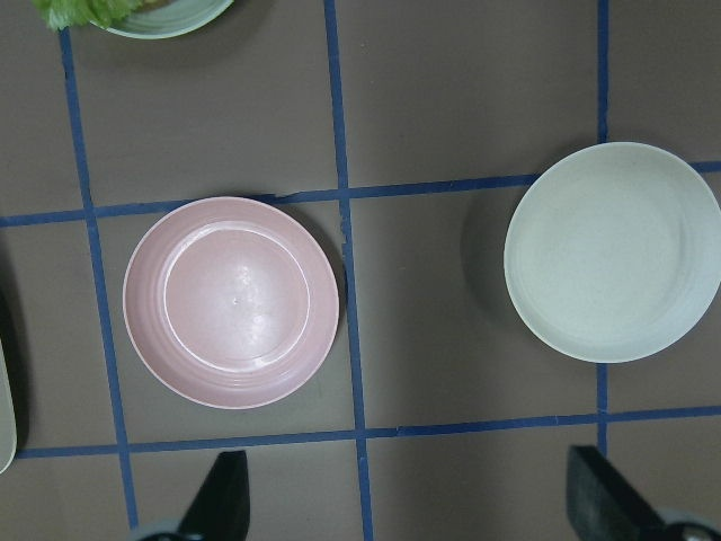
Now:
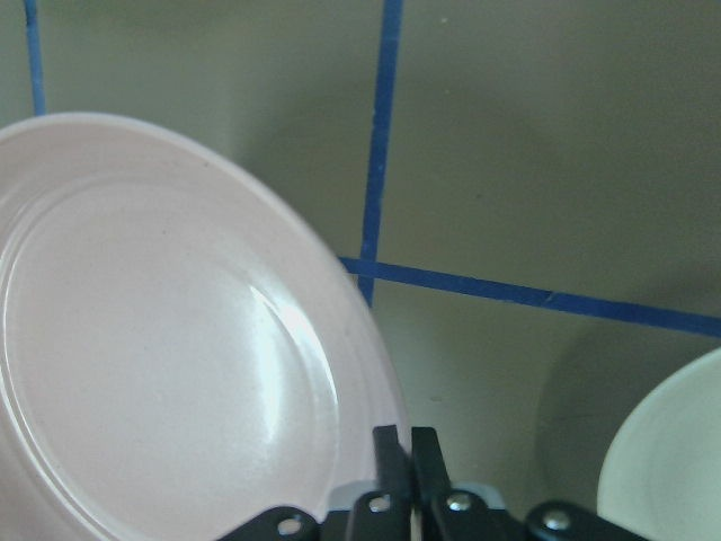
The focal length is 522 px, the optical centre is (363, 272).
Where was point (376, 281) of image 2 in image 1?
[350, 200]
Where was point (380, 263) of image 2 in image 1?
[350, 188]
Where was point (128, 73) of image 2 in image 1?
[160, 98]
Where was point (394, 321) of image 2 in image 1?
[366, 223]
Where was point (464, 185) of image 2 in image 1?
[393, 130]
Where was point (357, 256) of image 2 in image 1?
[336, 187]
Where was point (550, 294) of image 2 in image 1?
[450, 182]
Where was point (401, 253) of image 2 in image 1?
[363, 178]
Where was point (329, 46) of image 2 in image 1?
[301, 65]
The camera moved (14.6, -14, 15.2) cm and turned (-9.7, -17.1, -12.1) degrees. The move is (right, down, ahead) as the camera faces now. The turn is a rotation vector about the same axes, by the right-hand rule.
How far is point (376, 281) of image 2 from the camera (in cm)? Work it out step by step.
In image 1: (350, 200)
Lens distortion: small
Without the rotation = (350, 200) rotated by (9.7, 17.1, 12.1) degrees = (538, 118)
Shift in y = 118 - 281 = -163 px
Pixels from centre = 118 - 272 = -154 px
Depth = (focal length × move down - pixels from centre × move ahead) / shift = (522 × (-14) - (-154) × 15.2) / (-163) = (-7308 - (-2340.8)) / (-163) = -4967.2 / (-163) = 30.5 cm
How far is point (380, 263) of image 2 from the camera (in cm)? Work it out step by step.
In image 1: (350, 188)
Lens distortion: small
Without the rotation = (350, 188) rotated by (9.7, 17.1, 12.1) degrees = (542, 104)
Shift in x = 542 - 380 = 162 px
Pixels from centre = 542 - 363 = 179 px
Depth = (focal length × move right - pixels from centre × move ahead) / shift = (522 × 14.6 - 179 × 15.2) / 162 = (7621.2 - 2720.8) / 162 = 4900.4 / 162 = 30.2 cm
